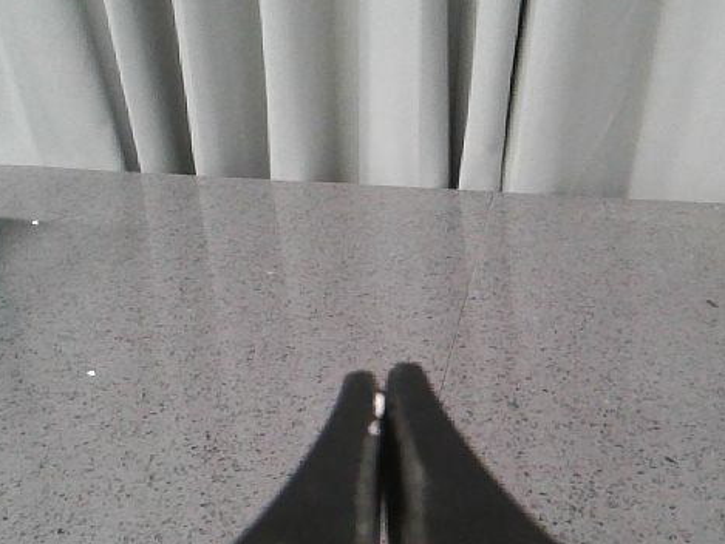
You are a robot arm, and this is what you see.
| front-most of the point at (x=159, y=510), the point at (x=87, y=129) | the point at (x=159, y=510) |
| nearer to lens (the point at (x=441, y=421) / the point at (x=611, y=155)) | the point at (x=441, y=421) |
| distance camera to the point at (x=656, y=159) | 698 millimeters |
